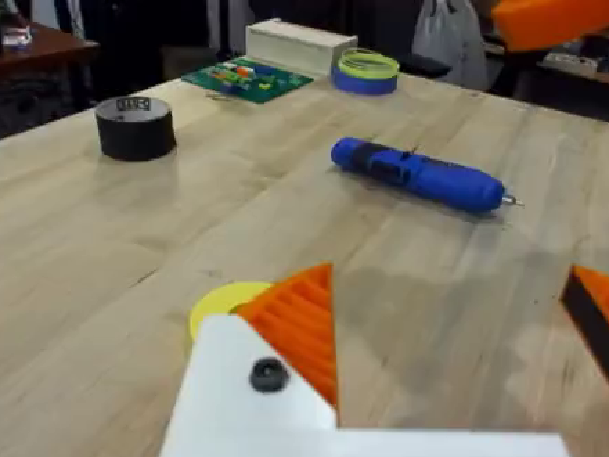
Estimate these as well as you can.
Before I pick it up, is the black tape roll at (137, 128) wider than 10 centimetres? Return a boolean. false
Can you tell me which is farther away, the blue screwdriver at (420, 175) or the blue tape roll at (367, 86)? the blue tape roll
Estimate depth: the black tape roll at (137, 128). 56.2 centimetres
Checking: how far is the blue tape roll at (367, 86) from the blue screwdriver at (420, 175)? 34.4 centimetres
